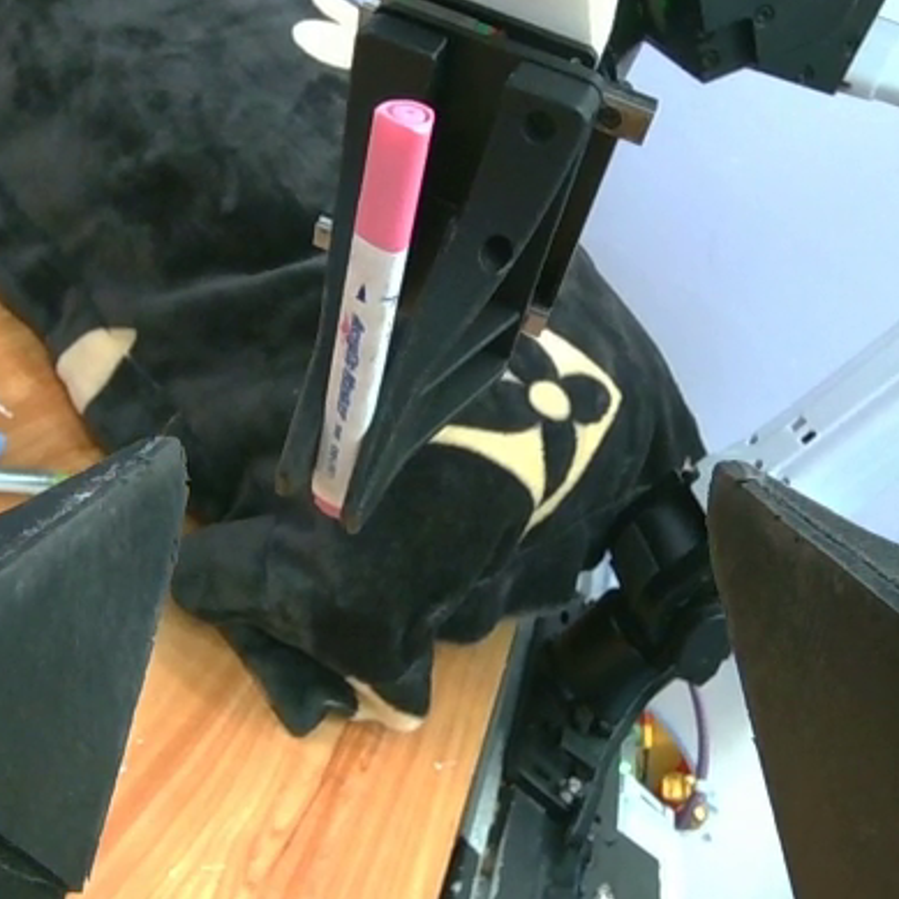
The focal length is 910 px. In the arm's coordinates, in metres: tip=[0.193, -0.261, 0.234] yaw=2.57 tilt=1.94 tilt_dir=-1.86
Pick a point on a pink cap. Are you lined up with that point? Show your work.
Pink cap: at (398, 123)
Going straight down, the gripper lands: below the image
Offset right in the image ≈ -0.036 m
Offset up in the image ≈ 0.053 m
Image right, in the arm's axes = (cos(yaw), sin(yaw)) = (cos(2.57), sin(2.57)) = (-0.841, 0.541)
Image up, in the arm's axes = (-sin(yaw), cos(yaw)) = (-0.541, -0.841)
Move = offset right · image right + offset up · image up = -0.036 · (-0.841, 0.541) + 0.053 · (-0.541, -0.841) = (0.002, -0.064) m
New position = tip + move = (0.193, -0.261) + (0.002, -0.064) = (0.195, -0.325) m
Length of the move = √(0.002² + (-0.064)²) = 0.064 m
Lined up (within 0.02 m)? 0.064 ≥ 0.02, so no
